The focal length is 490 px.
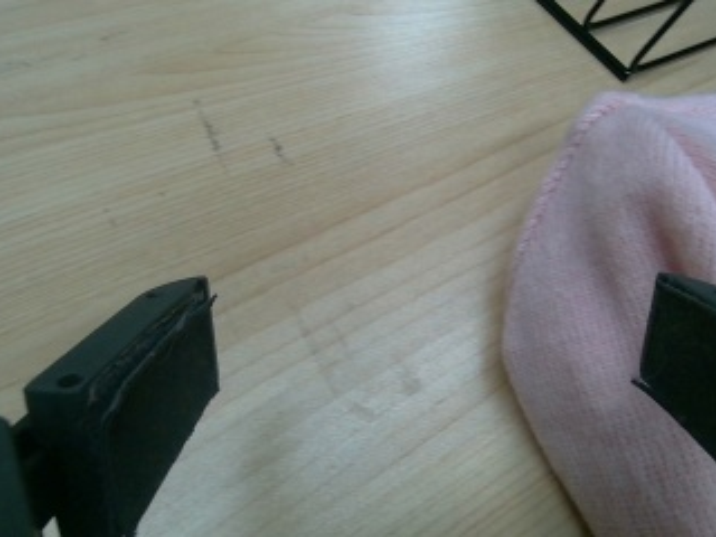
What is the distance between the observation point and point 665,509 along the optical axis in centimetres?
9.4

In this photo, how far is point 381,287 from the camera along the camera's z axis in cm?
15.6

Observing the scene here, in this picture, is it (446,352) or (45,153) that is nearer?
(446,352)

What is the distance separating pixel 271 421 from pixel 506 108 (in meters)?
0.152

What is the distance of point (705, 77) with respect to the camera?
21.1cm

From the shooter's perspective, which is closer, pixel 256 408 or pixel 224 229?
pixel 256 408

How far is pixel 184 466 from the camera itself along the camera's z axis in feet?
0.423

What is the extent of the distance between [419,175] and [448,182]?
0.036ft

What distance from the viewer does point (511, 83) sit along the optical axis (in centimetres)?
20.5

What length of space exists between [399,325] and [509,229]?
54 mm

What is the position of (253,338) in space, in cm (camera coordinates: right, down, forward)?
(-3.1, 2.1, 14.7)

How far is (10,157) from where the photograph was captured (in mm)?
178

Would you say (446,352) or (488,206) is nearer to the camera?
(446,352)

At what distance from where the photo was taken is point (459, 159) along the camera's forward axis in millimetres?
183

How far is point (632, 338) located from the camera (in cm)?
11.0

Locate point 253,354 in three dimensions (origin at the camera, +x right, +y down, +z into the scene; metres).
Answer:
(-0.031, 0.025, 0.144)

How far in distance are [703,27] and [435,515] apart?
10.07 inches
